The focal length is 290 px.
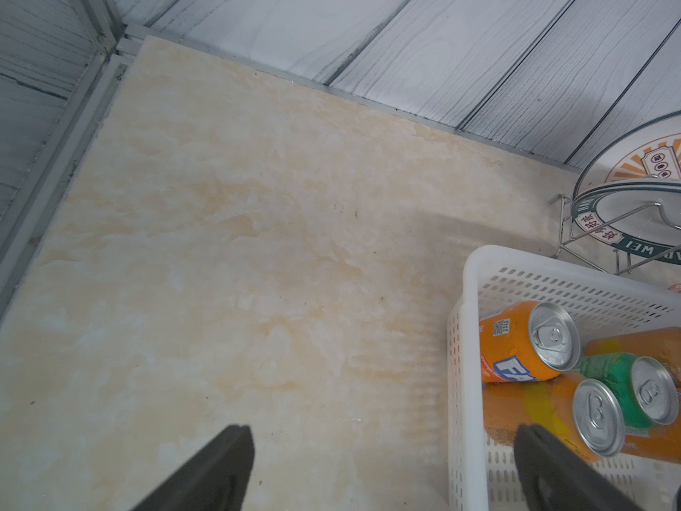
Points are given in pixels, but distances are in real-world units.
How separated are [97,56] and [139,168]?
0.545 ft

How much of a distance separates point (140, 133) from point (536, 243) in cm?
52.9

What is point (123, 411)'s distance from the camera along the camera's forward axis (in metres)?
0.25

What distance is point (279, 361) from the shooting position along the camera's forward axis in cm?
28.2

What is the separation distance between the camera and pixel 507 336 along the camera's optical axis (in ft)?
0.73

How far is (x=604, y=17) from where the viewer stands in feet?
1.08

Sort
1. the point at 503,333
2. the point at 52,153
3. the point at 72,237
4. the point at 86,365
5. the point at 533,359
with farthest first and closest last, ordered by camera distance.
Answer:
the point at 52,153 > the point at 72,237 > the point at 86,365 > the point at 503,333 > the point at 533,359

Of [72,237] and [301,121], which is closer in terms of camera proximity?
[72,237]

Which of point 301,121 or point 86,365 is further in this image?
point 301,121

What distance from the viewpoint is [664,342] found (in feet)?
0.84

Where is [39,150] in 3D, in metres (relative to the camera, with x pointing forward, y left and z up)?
(0.333, 0.302, 0.099)

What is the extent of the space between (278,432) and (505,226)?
1.261 feet

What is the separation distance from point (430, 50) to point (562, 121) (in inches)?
10.04

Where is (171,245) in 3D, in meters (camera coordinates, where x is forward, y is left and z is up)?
(0.304, 0.164, 0.008)

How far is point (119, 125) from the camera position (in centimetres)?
34.3

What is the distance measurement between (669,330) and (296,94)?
518mm

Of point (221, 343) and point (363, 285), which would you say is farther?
point (363, 285)

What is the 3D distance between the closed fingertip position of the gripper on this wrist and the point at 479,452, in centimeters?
14.7

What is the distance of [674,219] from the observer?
286 mm

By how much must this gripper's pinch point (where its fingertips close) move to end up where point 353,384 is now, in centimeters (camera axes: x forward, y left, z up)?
(19.2, -0.3, -6.8)

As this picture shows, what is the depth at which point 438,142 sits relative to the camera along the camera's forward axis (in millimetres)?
436

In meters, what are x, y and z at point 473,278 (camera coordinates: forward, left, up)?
(0.240, -0.118, -0.020)

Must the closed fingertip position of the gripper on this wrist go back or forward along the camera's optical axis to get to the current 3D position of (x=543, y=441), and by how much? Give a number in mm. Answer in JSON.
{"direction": "back", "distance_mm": 20}

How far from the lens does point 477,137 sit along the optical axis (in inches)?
18.47

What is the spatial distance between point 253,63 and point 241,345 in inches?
14.17

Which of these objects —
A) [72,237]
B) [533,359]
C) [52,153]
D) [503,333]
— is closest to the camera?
[533,359]

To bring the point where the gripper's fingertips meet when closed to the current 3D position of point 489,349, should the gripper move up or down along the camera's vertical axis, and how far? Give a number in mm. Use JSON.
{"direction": "down", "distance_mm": 26}
